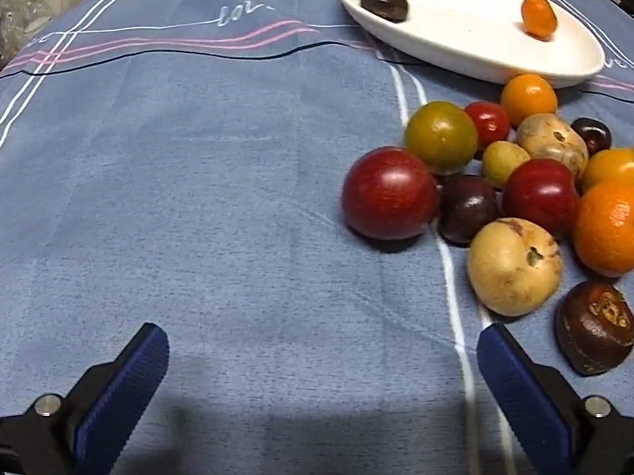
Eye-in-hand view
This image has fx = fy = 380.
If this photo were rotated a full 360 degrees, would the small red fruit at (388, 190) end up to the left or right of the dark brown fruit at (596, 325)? left
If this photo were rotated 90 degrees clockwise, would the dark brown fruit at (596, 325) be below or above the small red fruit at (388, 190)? below
